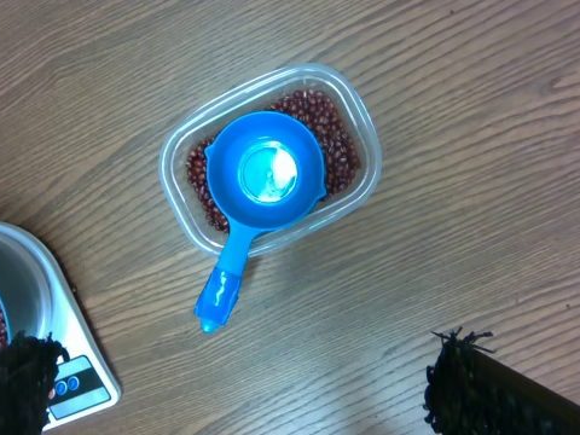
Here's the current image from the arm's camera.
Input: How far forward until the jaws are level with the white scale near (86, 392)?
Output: ~20.7cm.
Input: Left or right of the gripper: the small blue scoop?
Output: Right.
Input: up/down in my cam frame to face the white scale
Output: Down.
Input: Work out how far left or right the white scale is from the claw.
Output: Left by 16.2cm.
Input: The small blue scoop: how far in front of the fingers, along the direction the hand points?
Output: ~23.5cm.
